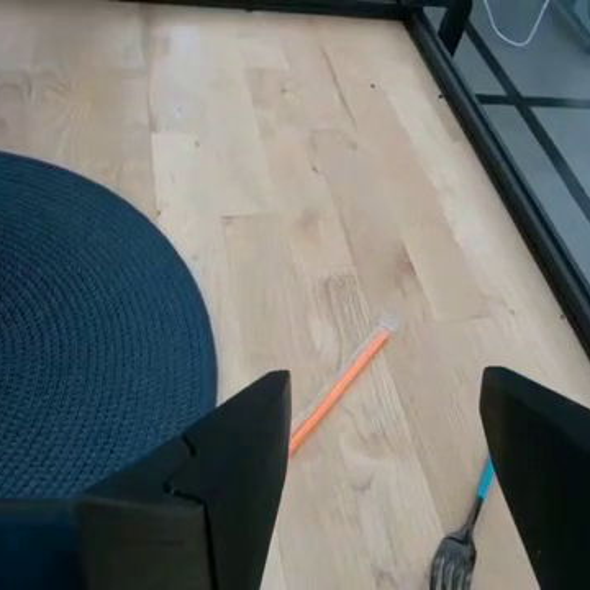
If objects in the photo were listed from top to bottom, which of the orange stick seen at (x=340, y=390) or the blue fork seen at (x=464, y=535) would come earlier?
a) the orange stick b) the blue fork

a) the orange stick

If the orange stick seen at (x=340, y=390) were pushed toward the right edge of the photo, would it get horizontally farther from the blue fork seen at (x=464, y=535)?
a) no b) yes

a) no

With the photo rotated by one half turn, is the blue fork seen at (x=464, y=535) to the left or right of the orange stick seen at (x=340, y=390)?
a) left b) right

a) left

